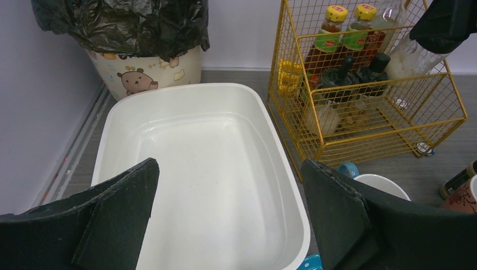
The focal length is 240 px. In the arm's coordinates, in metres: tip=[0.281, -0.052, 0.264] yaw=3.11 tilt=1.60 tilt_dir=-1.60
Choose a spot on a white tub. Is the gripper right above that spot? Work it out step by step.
White tub: at (229, 220)
Where the gripper would land: (230, 269)
Gap right in the picture ~ -0.003 m
Gap up in the picture ~ 0.069 m
Picture right, in the arm's axes = (cos(yaw), sin(yaw)) = (cos(3.11), sin(3.11)) = (-1.000, 0.032)
Picture up, in the arm's axes = (-sin(yaw), cos(yaw)) = (-0.032, -1.000)
Move = gap right * picture right + gap up * picture up = -0.003 * (-1.000, 0.032) + 0.069 * (-0.032, -1.000) = (0.001, -0.069) m
Target = tip + move = (0.281, -0.052) + (0.001, -0.069) = (0.282, -0.121) m
Length of the move = sqrt(0.001**2 + (-0.069)**2) = 0.069 m
Lined up (within 0.02 m)? 0.069 >= 0.02, so no
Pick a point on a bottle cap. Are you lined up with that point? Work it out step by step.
Bottle cap: at (337, 12)
Where the gripper would land: (230, 269)
Gap right in the picture ~ 0.158 m
Gap up in the picture ~ 0.302 m
Picture right, in the arm's axes = (cos(yaw), sin(yaw)) = (cos(3.11), sin(3.11)) = (-1.000, 0.032)
Picture up, in the arm's axes = (-sin(yaw), cos(yaw)) = (-0.032, -1.000)
Move = gap right * picture right + gap up * picture up = 0.158 * (-1.000, 0.032) + 0.302 * (-0.032, -1.000) = (-0.168, -0.297) m
Target = tip + move = (0.281, -0.052) + (-0.168, -0.297) = (0.113, -0.349) m
Length of the move = sqrt((-0.168)**2 + (-0.297)**2) = 0.341 m
Lined up (within 0.02 m)? 0.341 >= 0.02, so no
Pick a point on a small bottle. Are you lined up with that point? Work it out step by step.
Small bottle: at (353, 39)
Where the gripper would land: (230, 269)
Gap right in the picture ~ 0.202 m
Gap up in the picture ~ 0.308 m
Picture right, in the arm's axes = (cos(yaw), sin(yaw)) = (cos(3.11), sin(3.11)) = (-1.000, 0.032)
Picture up, in the arm's axes = (-sin(yaw), cos(yaw)) = (-0.032, -1.000)
Move = gap right * picture right + gap up * picture up = 0.202 * (-1.000, 0.032) + 0.308 * (-0.032, -1.000) = (-0.212, -0.302) m
Target = tip + move = (0.281, -0.052) + (-0.212, -0.302) = (0.069, -0.354) m
Length of the move = sqrt((-0.212)**2 + (-0.302)**2) = 0.369 m
Lined up (within 0.02 m)? 0.369 >= 0.02, so no
